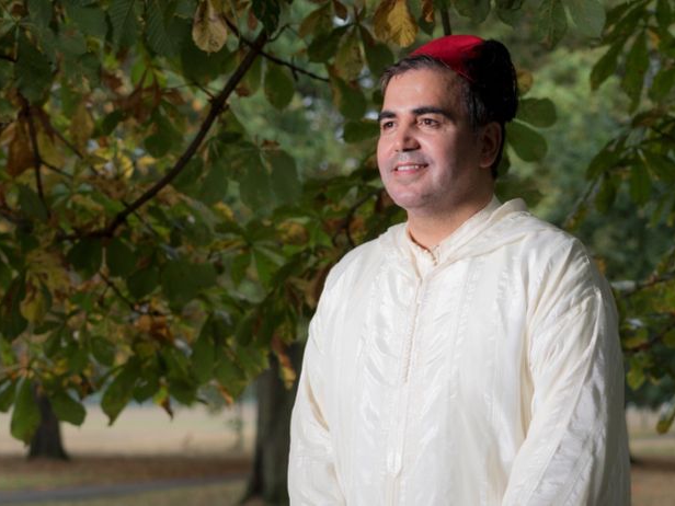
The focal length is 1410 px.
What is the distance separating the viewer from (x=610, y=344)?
2.37m

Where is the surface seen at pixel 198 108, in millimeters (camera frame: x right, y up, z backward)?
(-766, 797, -7802)

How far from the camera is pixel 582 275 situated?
241 cm

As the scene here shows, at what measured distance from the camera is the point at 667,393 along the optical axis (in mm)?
20605

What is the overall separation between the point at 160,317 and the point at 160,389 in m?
0.27

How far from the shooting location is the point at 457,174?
252 cm

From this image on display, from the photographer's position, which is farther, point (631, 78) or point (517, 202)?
point (631, 78)

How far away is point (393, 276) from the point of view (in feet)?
8.66

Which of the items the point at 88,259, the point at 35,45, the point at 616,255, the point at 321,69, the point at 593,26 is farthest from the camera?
the point at 616,255

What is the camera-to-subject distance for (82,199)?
5061mm

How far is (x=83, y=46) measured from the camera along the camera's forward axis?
340 cm

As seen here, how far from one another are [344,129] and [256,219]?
0.50 m

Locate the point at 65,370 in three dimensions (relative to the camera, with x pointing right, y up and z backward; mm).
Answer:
(-987, -427, -5120)

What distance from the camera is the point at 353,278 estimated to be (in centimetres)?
276

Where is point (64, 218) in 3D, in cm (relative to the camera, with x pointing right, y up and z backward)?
(-95, 12, -492)

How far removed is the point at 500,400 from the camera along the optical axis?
2.40 metres

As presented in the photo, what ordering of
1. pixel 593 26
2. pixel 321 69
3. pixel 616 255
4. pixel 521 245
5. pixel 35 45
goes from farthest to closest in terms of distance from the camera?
1. pixel 616 255
2. pixel 321 69
3. pixel 35 45
4. pixel 593 26
5. pixel 521 245

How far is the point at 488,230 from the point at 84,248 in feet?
7.55

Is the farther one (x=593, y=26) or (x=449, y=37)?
(x=593, y=26)

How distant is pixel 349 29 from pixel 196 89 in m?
1.64

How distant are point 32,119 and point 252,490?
11633mm

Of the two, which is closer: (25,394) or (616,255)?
(25,394)

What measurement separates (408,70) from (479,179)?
0.78 feet
